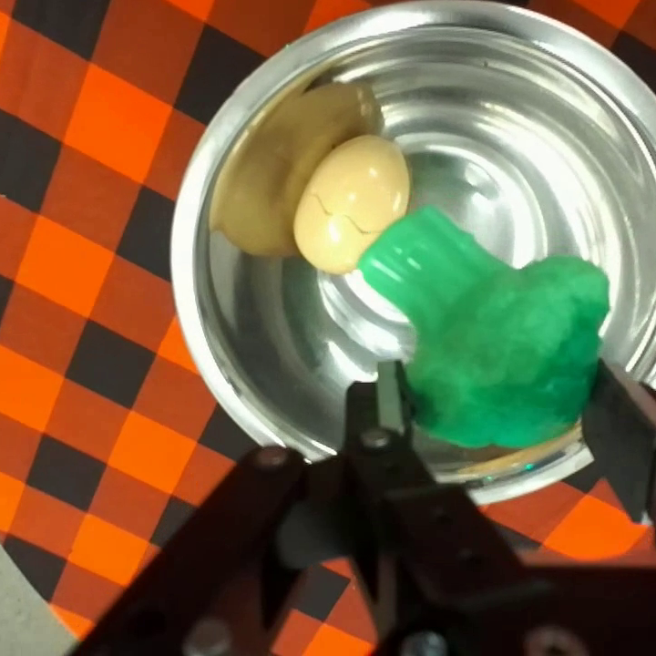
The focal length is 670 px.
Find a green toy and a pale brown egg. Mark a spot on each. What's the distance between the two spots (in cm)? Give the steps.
Green toy: pixel (506, 322), depth ≈ 14.5 cm
Pale brown egg: pixel (356, 194), depth ≈ 27.6 cm
Difference in the image plane ≈ 6.4 cm
Depth difference = 27.6 − 14.5 = 13.1 cm
Straight-line distance = √(difference in the image plane² + depth difference²) = √(6.4² + 13.1²) = 14.6 cm
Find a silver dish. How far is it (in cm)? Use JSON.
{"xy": [535, 130], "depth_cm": 27.0}
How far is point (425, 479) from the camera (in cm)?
11.2
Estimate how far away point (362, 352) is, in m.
0.325
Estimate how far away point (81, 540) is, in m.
0.412
